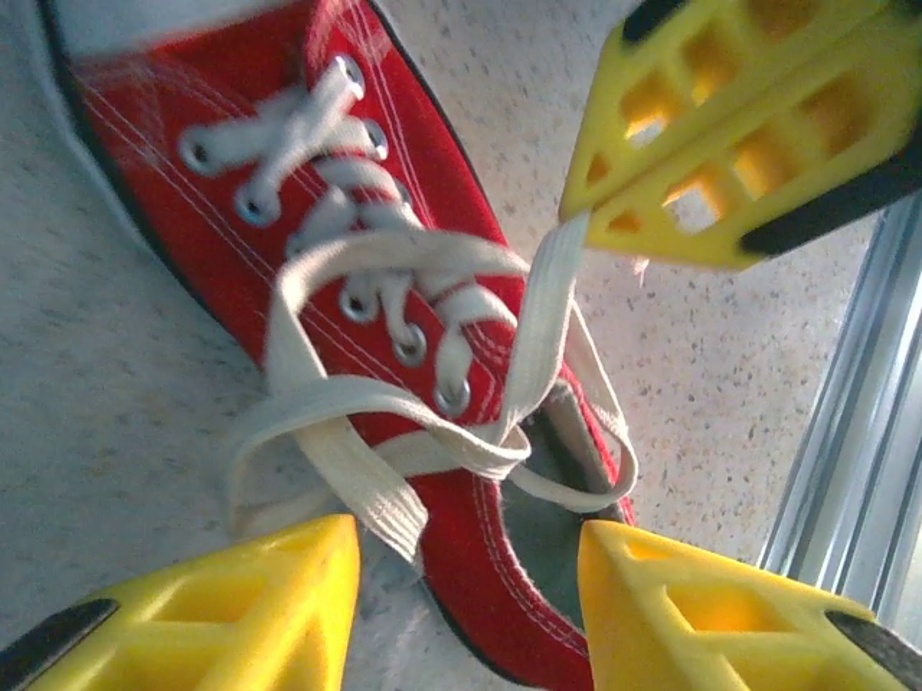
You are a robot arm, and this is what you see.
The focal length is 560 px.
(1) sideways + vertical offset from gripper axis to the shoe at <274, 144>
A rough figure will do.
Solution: left: 4cm and up: 6cm
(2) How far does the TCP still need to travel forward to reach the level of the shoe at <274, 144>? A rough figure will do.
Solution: 6cm
